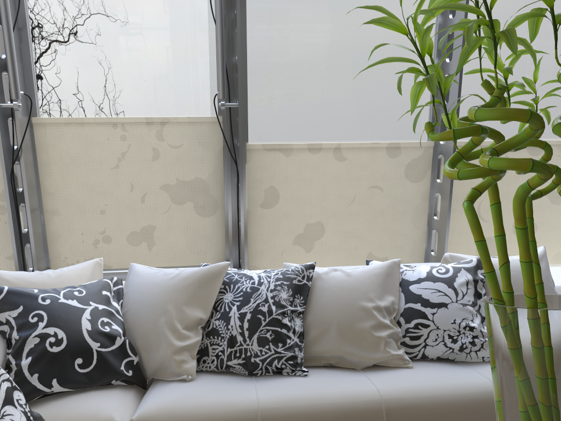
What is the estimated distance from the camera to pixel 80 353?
1.87 metres

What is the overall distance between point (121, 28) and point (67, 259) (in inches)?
67.0

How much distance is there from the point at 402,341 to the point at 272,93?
2.08m

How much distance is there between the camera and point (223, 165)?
3606mm

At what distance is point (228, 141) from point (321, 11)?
3.75 feet

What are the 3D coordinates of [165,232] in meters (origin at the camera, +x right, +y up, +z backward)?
(-0.86, -0.17, -3.64)

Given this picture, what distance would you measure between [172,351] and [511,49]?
171 centimetres

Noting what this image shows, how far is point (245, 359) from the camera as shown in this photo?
2.06 metres

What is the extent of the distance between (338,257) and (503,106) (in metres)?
2.90

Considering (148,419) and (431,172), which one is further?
(431,172)

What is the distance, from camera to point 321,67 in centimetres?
355

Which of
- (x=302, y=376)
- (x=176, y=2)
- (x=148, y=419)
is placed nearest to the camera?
(x=148, y=419)

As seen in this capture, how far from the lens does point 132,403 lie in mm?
1886

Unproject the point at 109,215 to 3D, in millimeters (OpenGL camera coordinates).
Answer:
(-1249, -38, -3557)

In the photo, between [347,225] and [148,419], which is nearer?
[148,419]

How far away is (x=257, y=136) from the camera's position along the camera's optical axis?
361cm

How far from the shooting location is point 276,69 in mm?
3516

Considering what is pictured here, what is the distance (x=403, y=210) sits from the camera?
3820 millimetres

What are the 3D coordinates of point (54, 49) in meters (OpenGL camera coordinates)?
(-1.54, 1.10, -3.31)

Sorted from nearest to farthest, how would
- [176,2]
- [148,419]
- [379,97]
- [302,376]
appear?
[148,419] → [302,376] → [176,2] → [379,97]

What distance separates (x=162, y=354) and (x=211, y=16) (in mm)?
2379

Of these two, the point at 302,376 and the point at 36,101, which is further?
the point at 36,101

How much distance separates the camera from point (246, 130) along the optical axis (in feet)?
11.7
